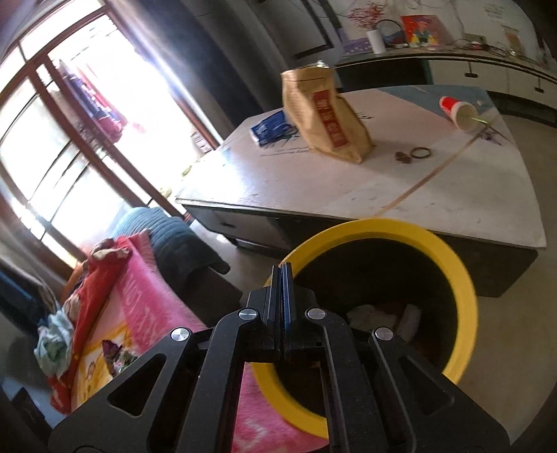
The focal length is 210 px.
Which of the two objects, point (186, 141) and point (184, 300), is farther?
point (186, 141)

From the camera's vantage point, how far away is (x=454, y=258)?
17.8 cm

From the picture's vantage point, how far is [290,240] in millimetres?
627

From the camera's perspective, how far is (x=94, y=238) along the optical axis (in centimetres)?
120.2

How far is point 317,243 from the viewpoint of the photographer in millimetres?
295

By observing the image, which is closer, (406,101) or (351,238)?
(351,238)

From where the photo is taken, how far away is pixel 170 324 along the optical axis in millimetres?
276

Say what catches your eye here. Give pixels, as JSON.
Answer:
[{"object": "yellow bin", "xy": [463, 278]}]

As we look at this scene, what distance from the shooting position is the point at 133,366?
4.5 cm

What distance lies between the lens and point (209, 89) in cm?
140.8

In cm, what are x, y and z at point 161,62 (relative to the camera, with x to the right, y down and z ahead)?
(-91.1, -123.8, 112.9)

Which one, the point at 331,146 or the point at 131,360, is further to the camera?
the point at 331,146

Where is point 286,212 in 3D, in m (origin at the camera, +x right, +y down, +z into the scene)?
(0.019, -0.023, 0.510)

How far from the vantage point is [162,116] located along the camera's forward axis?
2.05 metres

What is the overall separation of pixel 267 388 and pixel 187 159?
2958mm

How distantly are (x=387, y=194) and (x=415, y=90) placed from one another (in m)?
0.56

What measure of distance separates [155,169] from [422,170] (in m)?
2.58

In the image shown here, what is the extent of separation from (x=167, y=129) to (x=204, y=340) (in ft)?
9.05
